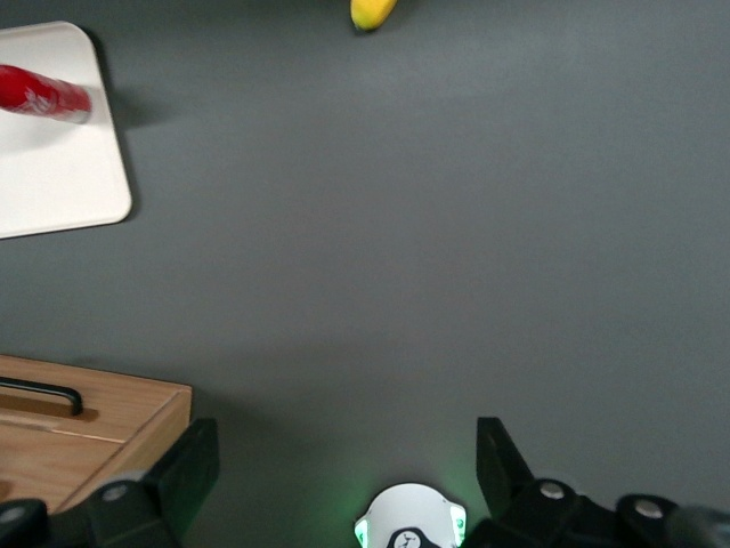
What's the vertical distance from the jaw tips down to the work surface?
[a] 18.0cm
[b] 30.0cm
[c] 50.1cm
c
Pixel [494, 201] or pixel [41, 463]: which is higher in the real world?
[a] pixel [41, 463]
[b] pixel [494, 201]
a
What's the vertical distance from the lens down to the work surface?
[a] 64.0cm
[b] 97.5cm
a
